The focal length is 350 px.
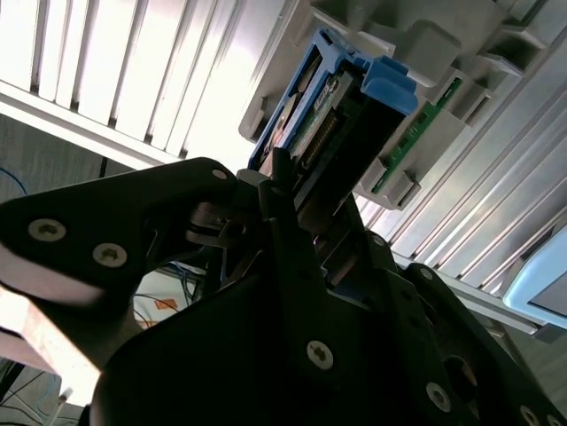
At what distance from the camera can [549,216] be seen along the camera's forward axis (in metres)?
0.425

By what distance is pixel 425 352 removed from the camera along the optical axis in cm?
7.9

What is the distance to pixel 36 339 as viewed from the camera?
0.070 meters

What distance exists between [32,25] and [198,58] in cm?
15.4

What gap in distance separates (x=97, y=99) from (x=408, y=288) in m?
0.372

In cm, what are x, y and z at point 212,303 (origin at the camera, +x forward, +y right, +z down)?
(7.5, -1.5, 2.0)

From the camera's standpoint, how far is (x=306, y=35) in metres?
0.315

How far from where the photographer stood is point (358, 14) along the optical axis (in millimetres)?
309

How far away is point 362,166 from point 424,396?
0.253 feet

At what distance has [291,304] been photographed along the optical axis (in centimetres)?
7.4

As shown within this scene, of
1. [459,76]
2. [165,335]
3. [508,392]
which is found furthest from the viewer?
[459,76]

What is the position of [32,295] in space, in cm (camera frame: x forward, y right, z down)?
(6.7, -4.8, 1.6)

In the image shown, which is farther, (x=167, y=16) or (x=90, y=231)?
(x=167, y=16)

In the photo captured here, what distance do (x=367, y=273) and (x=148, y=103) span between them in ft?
1.076

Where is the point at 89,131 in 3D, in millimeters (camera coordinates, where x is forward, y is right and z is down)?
(383, -213, -87)

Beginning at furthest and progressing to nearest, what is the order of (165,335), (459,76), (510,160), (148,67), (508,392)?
(510,160), (148,67), (459,76), (508,392), (165,335)

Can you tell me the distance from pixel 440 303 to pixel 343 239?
3.8cm

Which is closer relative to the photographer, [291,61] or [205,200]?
[205,200]

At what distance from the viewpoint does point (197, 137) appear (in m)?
0.380

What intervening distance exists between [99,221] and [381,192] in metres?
0.358

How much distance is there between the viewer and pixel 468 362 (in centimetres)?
9.7

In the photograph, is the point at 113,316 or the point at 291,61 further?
the point at 291,61

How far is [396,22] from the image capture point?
0.312m
